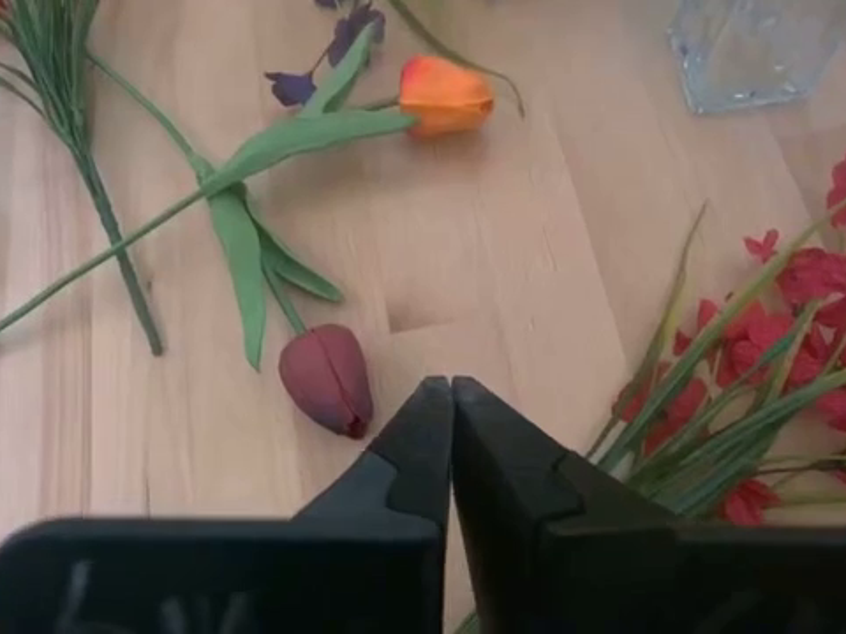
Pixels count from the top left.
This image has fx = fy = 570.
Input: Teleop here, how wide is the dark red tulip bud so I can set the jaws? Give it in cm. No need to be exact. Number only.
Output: 3
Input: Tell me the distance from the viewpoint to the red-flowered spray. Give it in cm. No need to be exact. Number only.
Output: 21
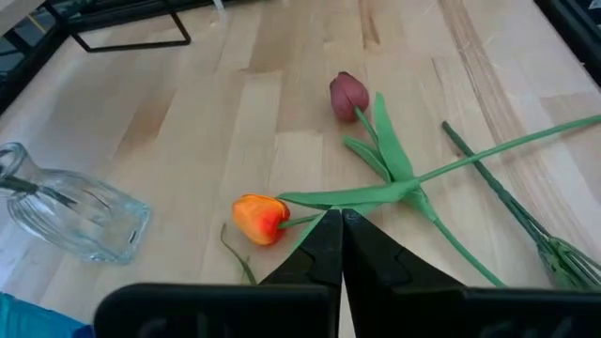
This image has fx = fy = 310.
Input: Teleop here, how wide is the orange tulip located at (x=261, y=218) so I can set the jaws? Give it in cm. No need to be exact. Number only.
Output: 4
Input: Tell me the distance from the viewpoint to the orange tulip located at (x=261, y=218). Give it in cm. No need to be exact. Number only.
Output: 21
